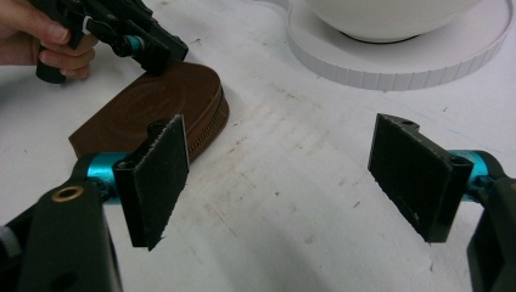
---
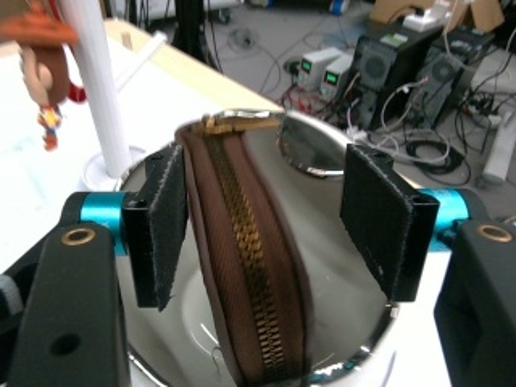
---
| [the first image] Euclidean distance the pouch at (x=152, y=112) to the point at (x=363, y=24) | 155 mm |
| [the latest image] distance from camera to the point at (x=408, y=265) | 82 mm |
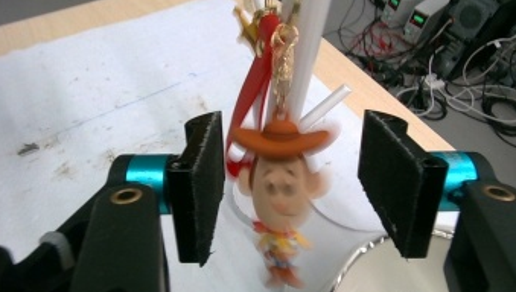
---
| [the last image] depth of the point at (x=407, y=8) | 1491 mm |
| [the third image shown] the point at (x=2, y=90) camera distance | 333 mm |
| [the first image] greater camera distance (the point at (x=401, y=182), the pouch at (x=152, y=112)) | the pouch at (x=152, y=112) |
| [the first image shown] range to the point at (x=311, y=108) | 188 mm |
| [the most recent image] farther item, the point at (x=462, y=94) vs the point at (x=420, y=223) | the point at (x=462, y=94) |
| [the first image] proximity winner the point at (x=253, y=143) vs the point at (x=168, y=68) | the point at (x=253, y=143) |
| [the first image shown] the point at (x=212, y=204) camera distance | 159 mm |
